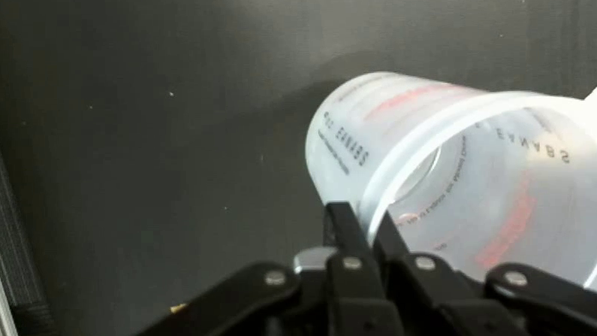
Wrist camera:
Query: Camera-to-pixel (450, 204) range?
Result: Approximately 26.1 cm.
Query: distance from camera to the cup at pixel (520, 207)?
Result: Somewhere near 22.2 cm.
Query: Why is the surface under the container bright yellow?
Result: The surface isn't yellow; it is dark grey or black.
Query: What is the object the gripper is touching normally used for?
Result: Holding drinks
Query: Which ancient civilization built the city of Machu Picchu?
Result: Machu Picchu was built by the Inca.
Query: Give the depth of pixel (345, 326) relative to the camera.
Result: Somewhere near 9.7 cm.
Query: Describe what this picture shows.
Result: A black robotic gripper is at the rim of a whitish, see-through container with printed markings, lying on its side on a dark surface.
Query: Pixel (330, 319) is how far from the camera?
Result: Close to 10.4 cm.
